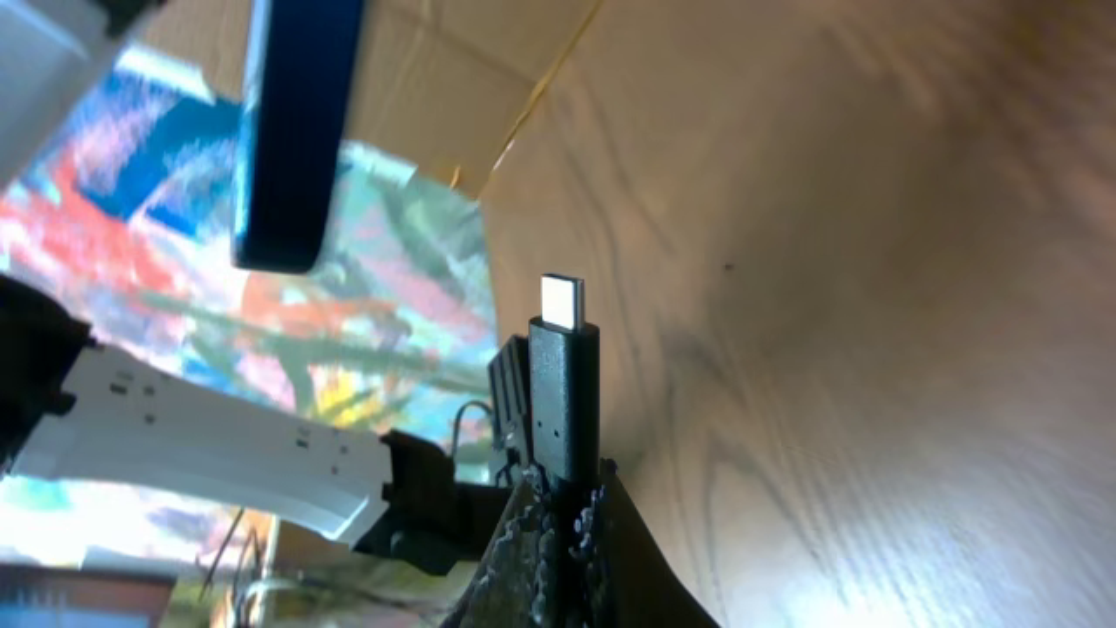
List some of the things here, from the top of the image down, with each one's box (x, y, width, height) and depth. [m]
1. brown cardboard box: [146, 0, 450, 195]; 0.773 m
2. colorful abstract painting: [0, 68, 495, 497]; 0.856 m

